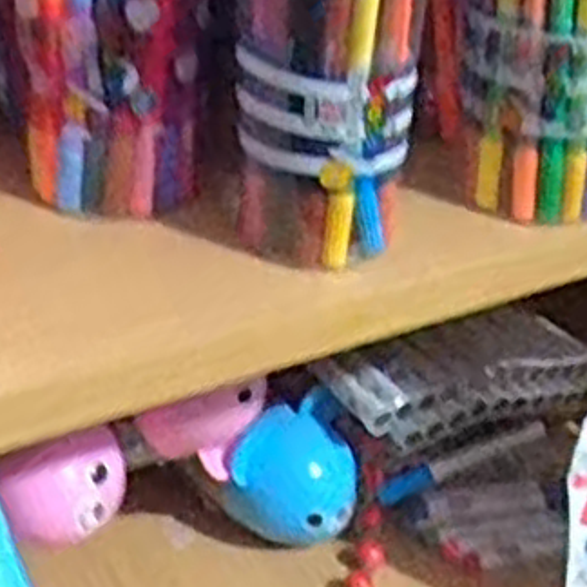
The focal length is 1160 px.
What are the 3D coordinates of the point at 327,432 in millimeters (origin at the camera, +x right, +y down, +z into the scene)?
(20, 82, 686)

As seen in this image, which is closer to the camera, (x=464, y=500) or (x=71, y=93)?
(x=71, y=93)

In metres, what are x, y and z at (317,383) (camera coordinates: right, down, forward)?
(0.015, 0.053, 0.686)

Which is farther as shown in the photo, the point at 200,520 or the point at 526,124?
the point at 200,520

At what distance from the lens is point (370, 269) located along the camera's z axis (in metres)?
0.498

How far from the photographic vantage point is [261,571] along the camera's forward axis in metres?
0.676

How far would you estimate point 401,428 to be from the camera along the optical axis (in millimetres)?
668

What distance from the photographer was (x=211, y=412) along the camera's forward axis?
2.095 feet

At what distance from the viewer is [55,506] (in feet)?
1.903

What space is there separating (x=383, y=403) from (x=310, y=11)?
0.927 feet

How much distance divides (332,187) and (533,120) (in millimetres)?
105

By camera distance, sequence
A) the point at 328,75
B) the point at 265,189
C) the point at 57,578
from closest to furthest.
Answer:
1. the point at 328,75
2. the point at 265,189
3. the point at 57,578

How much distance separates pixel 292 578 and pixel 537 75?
0.328 meters

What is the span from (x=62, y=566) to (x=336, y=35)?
1.212 ft

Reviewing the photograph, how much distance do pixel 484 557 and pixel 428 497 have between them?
0.163 feet

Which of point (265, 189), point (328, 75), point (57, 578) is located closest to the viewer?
point (328, 75)

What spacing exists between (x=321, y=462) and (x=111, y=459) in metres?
0.135

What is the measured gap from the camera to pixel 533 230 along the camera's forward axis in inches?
21.14

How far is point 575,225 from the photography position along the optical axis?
543mm

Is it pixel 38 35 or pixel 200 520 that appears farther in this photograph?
pixel 200 520

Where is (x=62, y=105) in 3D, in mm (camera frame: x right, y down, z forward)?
(-97, -79, 506)

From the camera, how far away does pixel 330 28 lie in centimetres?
44.7

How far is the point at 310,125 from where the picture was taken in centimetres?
46.3
